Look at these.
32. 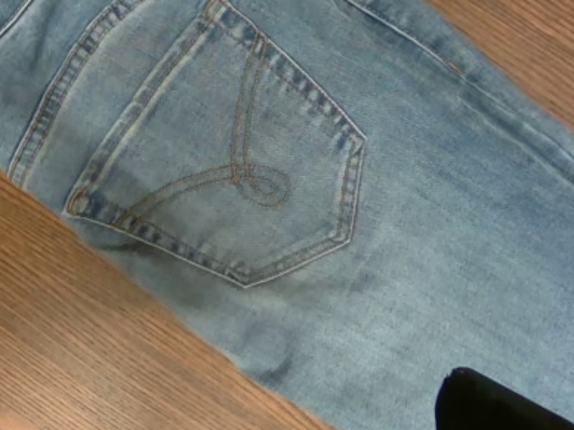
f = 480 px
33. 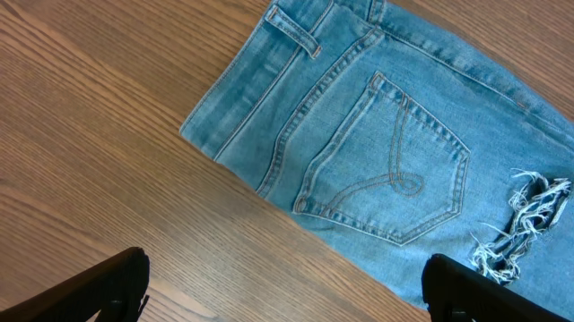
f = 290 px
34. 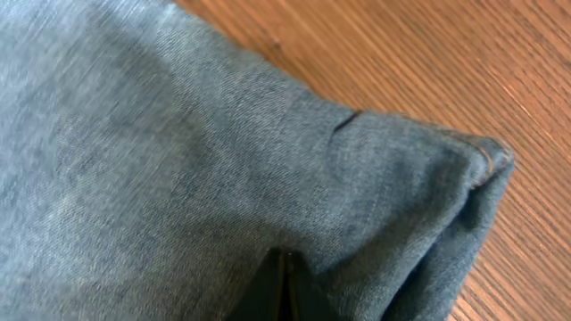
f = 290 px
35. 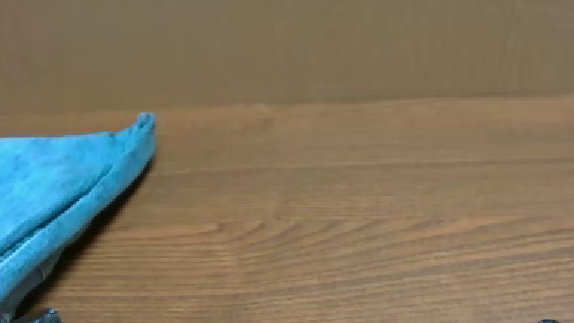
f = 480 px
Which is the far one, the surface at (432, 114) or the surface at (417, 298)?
the surface at (432, 114)
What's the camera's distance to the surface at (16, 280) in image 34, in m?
0.102 m
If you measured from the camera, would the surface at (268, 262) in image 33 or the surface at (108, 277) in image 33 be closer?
the surface at (108, 277) in image 33
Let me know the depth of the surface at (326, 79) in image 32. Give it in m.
0.287 m
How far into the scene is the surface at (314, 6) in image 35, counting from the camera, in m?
0.557 m
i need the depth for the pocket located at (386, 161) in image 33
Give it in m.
0.285 m
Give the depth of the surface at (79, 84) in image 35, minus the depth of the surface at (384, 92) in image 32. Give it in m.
0.326 m
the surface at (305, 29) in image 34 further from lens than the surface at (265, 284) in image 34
yes
